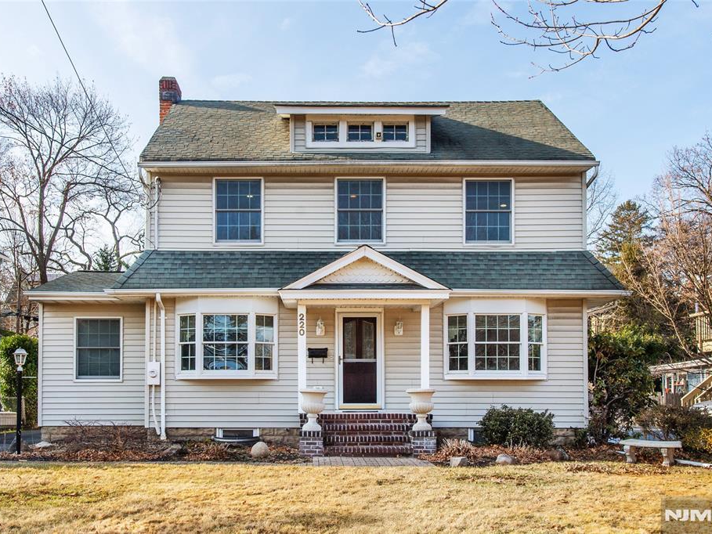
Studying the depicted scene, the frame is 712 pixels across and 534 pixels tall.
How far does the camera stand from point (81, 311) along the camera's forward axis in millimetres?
15144

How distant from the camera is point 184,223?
14.8 metres

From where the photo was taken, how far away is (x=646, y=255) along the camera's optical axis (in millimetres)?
15884

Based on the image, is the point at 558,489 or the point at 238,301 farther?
the point at 238,301

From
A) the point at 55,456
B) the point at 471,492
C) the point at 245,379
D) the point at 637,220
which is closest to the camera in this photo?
the point at 471,492

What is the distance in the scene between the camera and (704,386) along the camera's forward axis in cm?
2177

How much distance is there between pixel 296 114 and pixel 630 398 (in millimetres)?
9318

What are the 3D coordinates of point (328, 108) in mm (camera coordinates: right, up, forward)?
(-602, 3475, 15162)

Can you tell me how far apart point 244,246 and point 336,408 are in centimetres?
396

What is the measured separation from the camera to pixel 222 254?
14758mm

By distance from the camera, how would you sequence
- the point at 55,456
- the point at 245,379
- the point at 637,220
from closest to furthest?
the point at 55,456, the point at 245,379, the point at 637,220

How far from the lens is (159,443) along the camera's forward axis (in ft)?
44.8

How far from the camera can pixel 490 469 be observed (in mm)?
10755

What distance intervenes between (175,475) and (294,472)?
1.77m

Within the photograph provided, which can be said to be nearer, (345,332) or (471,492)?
(471,492)

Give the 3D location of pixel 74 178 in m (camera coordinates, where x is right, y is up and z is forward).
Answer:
(-11.72, 3.67, 28.59)

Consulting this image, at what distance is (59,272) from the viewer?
3010 cm

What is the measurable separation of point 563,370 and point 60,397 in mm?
10714

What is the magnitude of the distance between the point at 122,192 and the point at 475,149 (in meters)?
18.9

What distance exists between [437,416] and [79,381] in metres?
7.71

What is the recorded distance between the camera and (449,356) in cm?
1450

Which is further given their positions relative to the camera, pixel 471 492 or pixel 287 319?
pixel 287 319

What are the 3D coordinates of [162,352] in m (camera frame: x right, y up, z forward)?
(-3.99, -1.77, 14.18)
